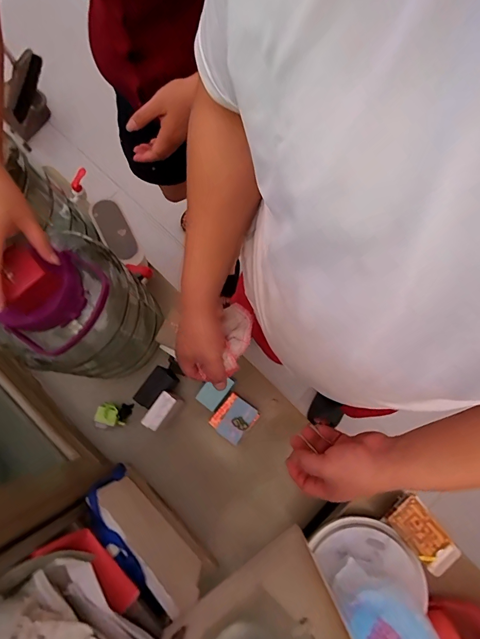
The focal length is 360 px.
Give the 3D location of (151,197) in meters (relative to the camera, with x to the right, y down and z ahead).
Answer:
(-0.369, -0.509, 1.490)

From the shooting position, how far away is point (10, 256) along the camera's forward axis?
429 millimetres

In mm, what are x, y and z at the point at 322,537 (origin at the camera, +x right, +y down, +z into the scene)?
(131, 350, 573)

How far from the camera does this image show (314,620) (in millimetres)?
285

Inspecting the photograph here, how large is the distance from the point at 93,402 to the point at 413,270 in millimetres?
738

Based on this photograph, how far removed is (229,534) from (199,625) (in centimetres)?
36.9

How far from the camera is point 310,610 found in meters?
0.300

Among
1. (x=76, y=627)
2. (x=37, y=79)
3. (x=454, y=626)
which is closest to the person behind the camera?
(x=76, y=627)

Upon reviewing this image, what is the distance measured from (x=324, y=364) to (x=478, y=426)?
16.1cm

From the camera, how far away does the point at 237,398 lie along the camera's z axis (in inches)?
28.01

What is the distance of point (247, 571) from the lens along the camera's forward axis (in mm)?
456

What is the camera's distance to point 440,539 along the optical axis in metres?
0.545

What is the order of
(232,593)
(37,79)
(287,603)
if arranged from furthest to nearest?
(37,79)
(232,593)
(287,603)

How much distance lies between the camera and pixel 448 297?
20.3 cm

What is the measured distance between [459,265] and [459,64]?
0.295 feet

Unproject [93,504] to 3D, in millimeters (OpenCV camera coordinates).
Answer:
(-208, 263, 511)

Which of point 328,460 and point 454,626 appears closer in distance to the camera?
point 328,460

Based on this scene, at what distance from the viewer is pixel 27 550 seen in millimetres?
399

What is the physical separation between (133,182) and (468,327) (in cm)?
156.3

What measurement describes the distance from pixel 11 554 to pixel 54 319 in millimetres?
269

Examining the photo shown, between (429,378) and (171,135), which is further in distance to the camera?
(171,135)

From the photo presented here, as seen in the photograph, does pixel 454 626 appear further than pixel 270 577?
Yes

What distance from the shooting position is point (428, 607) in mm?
549
